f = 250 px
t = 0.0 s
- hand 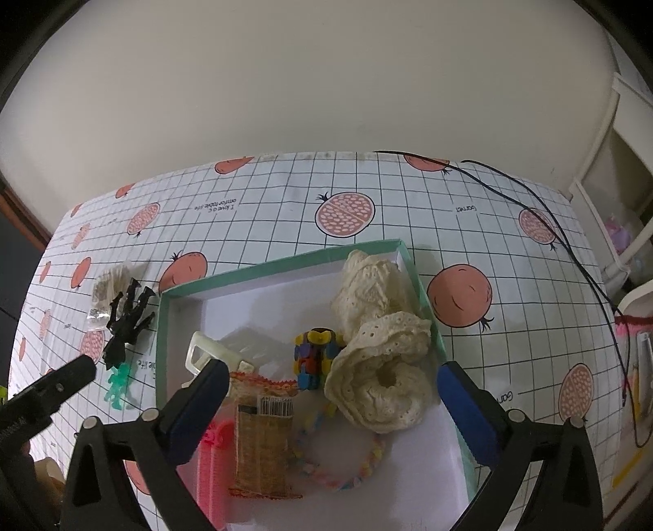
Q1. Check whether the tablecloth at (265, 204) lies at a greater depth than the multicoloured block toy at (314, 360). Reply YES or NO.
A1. YES

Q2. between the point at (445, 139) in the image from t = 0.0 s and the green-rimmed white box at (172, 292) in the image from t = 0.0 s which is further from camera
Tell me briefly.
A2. The point at (445, 139) in the image from t = 0.0 s is further away.

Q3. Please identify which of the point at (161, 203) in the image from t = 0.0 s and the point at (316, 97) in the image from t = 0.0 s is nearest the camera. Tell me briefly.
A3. The point at (316, 97) in the image from t = 0.0 s.

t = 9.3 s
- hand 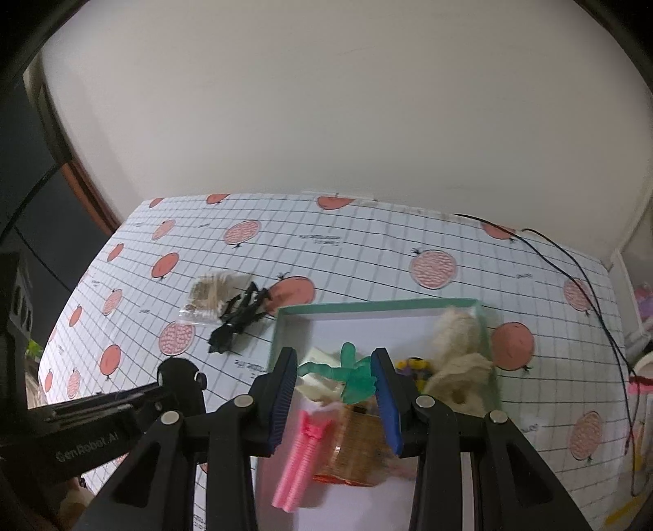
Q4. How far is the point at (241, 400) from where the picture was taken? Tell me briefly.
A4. It's 77 mm away.

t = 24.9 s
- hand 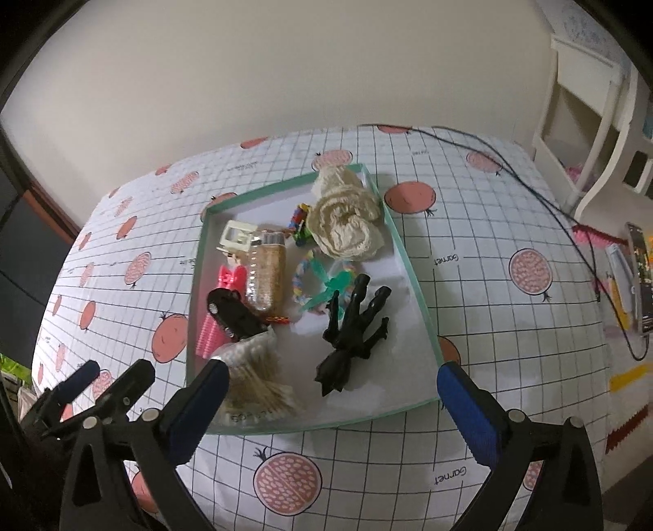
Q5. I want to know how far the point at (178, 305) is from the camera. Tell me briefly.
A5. Looks like 280 mm.

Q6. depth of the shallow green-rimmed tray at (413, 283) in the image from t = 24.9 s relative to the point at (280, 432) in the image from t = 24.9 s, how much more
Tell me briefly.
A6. The gap is 43 mm.

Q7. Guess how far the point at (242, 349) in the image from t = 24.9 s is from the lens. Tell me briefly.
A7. Approximately 168 mm.

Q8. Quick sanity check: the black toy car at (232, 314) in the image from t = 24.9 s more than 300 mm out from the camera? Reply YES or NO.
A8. NO

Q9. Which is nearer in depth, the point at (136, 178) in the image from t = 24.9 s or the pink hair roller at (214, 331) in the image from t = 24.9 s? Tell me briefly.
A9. The pink hair roller at (214, 331) in the image from t = 24.9 s, I think.

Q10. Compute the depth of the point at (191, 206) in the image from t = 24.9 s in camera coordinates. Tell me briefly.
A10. I'd estimate 388 mm.

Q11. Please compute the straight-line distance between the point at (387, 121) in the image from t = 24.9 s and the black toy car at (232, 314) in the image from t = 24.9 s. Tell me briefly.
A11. About 448 mm.

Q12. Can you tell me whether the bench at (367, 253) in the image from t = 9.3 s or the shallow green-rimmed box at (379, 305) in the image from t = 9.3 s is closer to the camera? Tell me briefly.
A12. Looks like the shallow green-rimmed box.

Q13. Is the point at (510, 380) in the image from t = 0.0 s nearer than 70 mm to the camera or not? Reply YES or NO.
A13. NO

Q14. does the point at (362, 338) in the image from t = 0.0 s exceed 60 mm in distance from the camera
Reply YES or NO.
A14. YES

